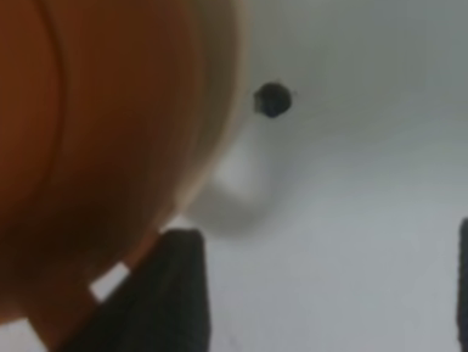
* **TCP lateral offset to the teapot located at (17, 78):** 4 cm left
